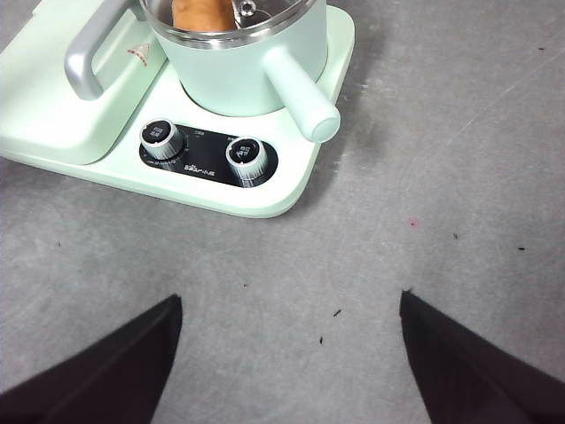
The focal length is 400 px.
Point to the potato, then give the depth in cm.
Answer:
[202, 12], 33.3 cm

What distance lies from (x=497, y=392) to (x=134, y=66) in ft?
1.317

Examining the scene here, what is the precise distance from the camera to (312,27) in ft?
1.081

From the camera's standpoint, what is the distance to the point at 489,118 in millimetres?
401

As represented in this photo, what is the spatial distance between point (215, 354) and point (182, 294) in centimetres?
6.2

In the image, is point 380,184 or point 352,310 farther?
point 380,184

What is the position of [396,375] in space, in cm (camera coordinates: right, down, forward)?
(8.7, 12.6, 30.7)

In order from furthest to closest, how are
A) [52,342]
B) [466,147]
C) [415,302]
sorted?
[466,147] > [52,342] > [415,302]

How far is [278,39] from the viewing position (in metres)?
0.310

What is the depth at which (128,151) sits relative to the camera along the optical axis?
1.231 ft

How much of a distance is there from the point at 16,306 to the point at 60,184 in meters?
0.133

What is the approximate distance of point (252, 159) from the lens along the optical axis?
33.3 cm

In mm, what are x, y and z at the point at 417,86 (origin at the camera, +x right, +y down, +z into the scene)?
(146, -136, 433)

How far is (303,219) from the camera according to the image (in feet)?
1.247

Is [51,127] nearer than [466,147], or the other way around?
[51,127]

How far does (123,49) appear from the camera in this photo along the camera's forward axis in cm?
38.2

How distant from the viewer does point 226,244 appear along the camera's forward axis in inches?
14.94

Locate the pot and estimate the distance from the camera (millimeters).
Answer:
[242,66], 320 millimeters

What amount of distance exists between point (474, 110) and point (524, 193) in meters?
0.103
